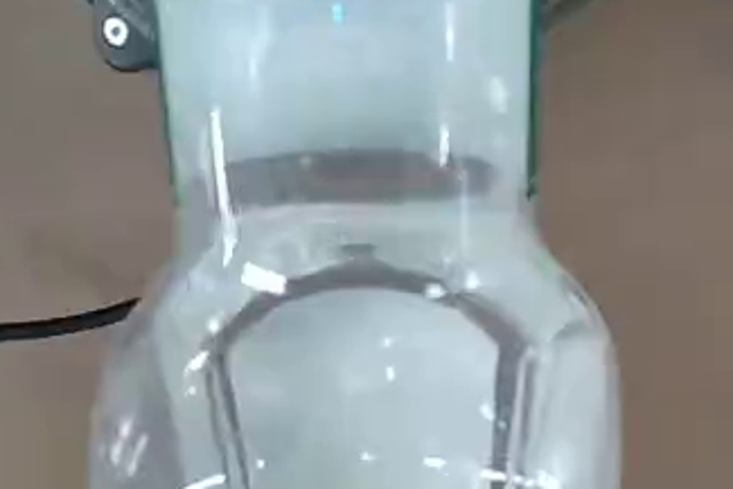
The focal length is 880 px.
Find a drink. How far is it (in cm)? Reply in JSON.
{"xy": [350, 406], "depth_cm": 10.5}
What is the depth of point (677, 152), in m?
0.48
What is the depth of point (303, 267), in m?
0.11
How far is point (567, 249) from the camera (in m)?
0.51
